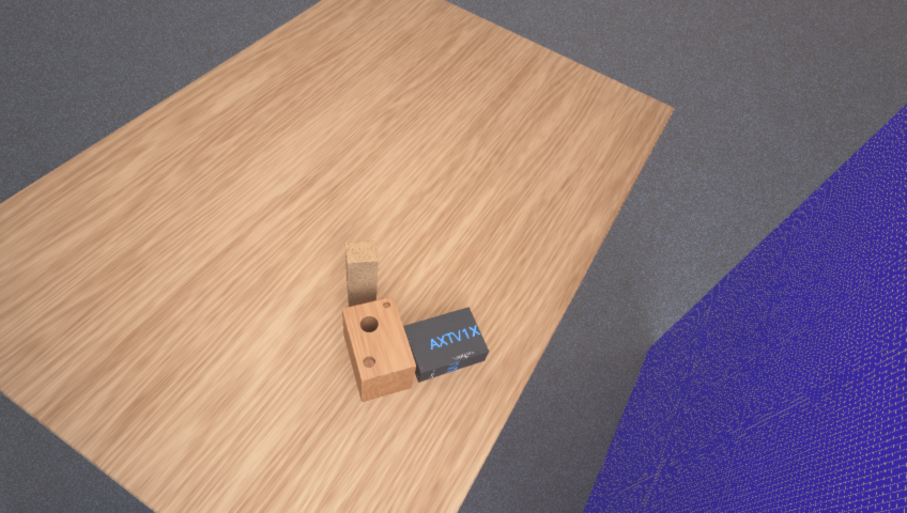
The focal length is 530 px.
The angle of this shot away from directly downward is 35 degrees.
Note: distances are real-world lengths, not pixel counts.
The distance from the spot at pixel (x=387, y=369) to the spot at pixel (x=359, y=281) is 12.7 centimetres.
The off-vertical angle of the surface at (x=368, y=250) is 90 degrees.
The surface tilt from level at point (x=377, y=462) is 0 degrees.
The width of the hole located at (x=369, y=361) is 1.4 centimetres.
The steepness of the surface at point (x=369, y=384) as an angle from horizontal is 89 degrees.
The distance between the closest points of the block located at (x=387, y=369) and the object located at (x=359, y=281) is 3.1 centimetres.
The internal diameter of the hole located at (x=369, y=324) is 2.2 centimetres.
